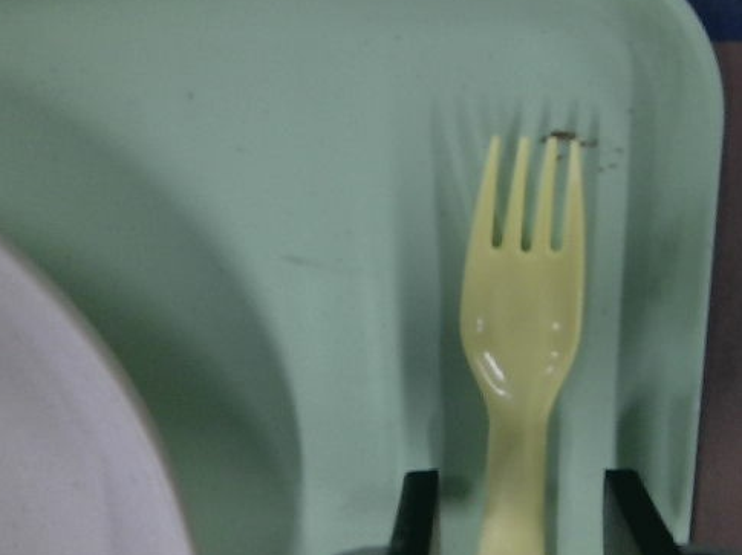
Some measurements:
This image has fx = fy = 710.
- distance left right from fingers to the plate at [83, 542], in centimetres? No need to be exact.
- From here, 10 cm left.
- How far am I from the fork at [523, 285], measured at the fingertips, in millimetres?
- Looks like 54 mm.
